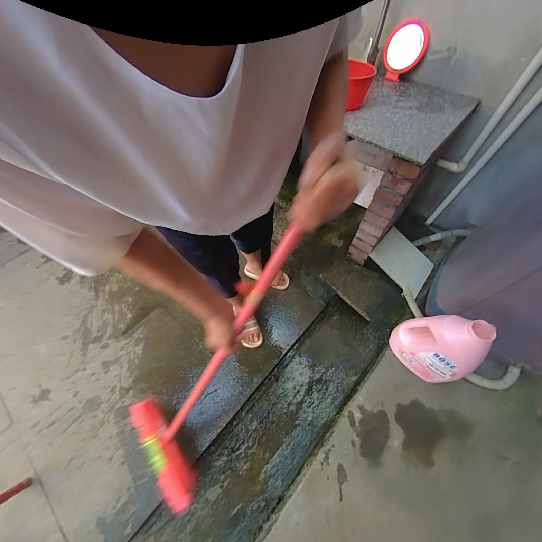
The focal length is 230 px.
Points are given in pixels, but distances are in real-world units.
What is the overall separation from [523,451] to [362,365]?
52.2cm

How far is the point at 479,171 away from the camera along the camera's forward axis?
1.077 meters

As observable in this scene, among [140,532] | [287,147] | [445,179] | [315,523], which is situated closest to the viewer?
[287,147]

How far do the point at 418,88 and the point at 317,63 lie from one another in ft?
3.524

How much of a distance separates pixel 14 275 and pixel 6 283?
5.3 centimetres

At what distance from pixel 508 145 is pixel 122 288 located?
185.8cm

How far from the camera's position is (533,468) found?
73.3 cm

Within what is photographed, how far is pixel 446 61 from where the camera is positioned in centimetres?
93.0

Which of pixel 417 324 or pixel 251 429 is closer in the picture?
pixel 417 324

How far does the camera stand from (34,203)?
0.630 feet

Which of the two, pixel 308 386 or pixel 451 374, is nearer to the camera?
pixel 451 374

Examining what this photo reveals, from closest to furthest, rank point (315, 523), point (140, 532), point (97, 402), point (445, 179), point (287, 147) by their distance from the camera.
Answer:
point (287, 147)
point (315, 523)
point (140, 532)
point (97, 402)
point (445, 179)

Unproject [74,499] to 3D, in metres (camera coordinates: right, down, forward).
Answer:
(-0.655, 0.761, 0.781)

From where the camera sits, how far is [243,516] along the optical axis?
783 mm

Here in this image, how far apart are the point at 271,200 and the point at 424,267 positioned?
1.172 m

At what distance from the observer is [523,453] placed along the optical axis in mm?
746

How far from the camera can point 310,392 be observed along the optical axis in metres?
0.979

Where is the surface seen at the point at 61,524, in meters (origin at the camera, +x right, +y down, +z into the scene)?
(-0.671, 0.813, 0.750)

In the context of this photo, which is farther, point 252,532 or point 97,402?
point 97,402

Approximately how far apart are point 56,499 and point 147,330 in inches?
23.19

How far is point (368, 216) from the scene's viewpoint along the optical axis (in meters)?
0.994

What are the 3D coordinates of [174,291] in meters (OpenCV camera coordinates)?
(-0.154, 0.034, 0.376)

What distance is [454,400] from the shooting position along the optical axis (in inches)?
31.58
